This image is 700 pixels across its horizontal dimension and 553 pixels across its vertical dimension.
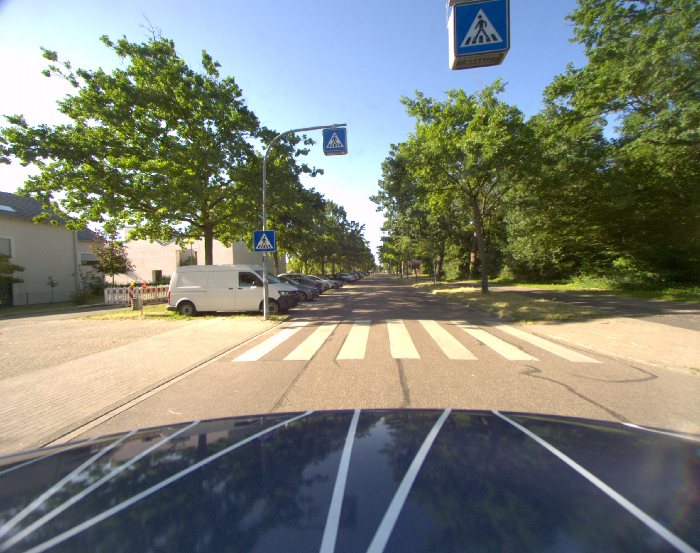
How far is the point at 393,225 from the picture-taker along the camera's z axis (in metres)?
30.8

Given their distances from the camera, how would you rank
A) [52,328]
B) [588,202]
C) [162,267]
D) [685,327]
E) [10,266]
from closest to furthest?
[685,327]
[52,328]
[588,202]
[10,266]
[162,267]

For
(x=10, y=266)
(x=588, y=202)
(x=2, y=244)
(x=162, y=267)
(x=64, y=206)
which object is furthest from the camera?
(x=162, y=267)

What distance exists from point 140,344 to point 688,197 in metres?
20.7

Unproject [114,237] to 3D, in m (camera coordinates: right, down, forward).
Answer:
(-25.31, -4.21, 29.62)

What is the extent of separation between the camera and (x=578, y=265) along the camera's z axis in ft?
91.0

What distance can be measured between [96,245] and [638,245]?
44342mm

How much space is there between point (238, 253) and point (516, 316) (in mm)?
41091

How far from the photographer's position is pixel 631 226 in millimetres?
13558

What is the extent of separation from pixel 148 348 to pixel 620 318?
13.3 m

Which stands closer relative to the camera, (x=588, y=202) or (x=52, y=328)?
(x=52, y=328)

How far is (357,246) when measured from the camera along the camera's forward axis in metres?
62.3

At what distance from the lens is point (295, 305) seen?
10806 mm

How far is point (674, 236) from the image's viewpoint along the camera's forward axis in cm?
1417

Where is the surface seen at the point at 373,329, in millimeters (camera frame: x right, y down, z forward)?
(683, 1551, 7814)

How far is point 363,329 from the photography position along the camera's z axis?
785cm

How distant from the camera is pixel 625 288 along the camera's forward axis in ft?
46.0

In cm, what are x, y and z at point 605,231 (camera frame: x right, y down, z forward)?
(1500, -263, 1520)

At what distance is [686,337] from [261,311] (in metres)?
12.1

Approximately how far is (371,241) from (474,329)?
62385mm

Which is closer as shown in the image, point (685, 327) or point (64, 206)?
point (685, 327)

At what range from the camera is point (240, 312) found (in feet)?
34.4
